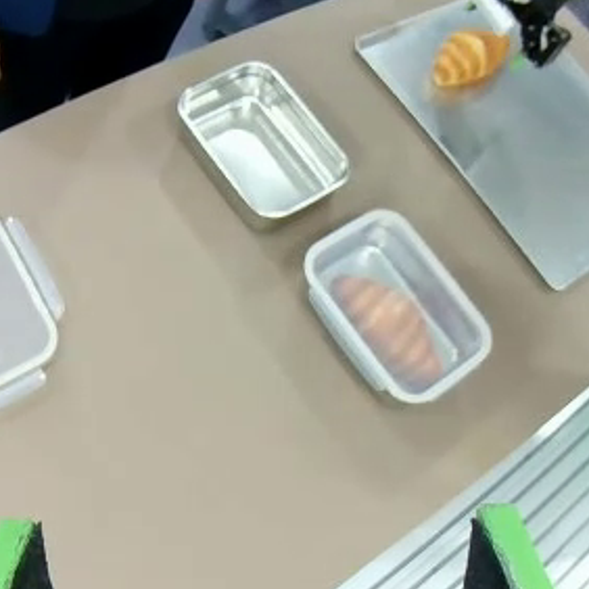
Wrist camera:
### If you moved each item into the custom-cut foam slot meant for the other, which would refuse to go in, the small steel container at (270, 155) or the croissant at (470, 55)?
the small steel container

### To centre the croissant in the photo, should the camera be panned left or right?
right

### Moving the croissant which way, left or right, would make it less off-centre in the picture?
left

